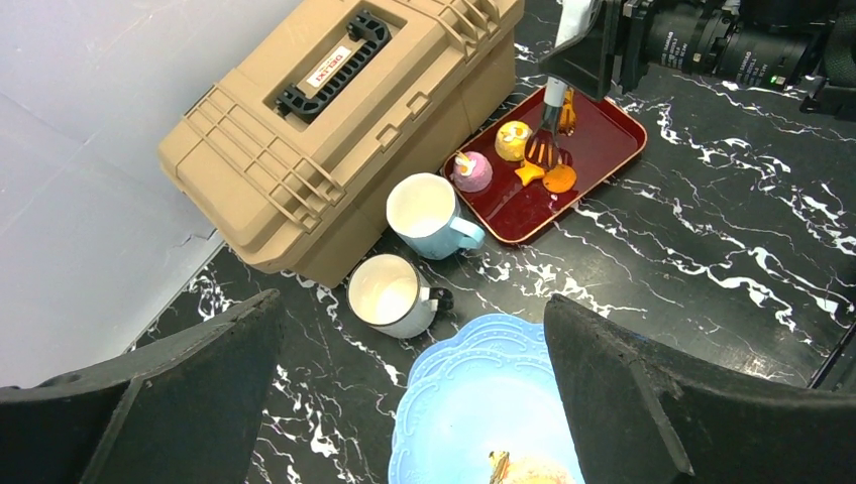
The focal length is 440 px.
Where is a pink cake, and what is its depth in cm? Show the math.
Pixel: (473, 171)
Edges: (472, 151), (472, 192)
Span in the image = 192 - 151 = 41 px
Real span ~ 5.5 cm
Depth = focal length * real span / span in the image = 440 * 5.5 / 41 = 59.0 cm
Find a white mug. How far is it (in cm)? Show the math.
Pixel: (394, 301)
Edges: (375, 328), (417, 269)
Span in the image = sqrt((417 - 375)**2 + (328 - 269)**2) = 72 px
Real span ~ 8.1 cm
Depth = focal length * real span / span in the image = 440 * 8.1 / 72 = 49.5 cm
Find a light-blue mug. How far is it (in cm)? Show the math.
Pixel: (423, 209)
Edges: (403, 181), (454, 253)
Span in the image = sqrt((454 - 403)**2 + (253 - 181)**2) = 88 px
Real span ~ 11.0 cm
Depth = focal length * real span / span in the image = 440 * 11.0 / 88 = 55.0 cm
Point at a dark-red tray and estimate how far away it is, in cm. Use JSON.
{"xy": [512, 207], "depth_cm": 58.9}
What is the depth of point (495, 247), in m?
0.58
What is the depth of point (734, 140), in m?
0.54
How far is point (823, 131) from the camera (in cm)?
51.9
